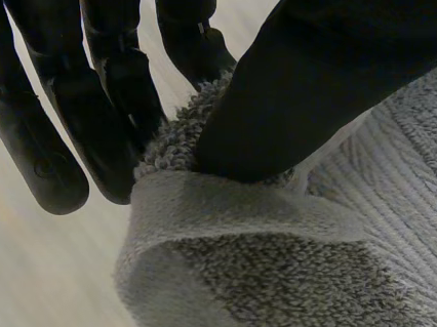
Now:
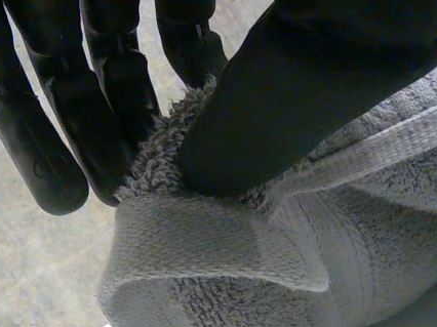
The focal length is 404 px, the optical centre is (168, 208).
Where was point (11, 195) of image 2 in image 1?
out of view
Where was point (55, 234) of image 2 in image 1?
out of view
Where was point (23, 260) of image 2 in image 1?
out of view
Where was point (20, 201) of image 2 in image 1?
out of view
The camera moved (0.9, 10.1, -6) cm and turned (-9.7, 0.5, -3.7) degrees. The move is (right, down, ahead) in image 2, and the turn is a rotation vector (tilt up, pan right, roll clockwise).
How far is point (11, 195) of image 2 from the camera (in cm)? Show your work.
Same point in image 1: out of view, so can't triangulate
Depth by eye ≈ 61.0 cm
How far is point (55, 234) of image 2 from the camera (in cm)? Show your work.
Same point in image 1: out of view, so can't triangulate
Depth by eye ≈ 62.4 cm
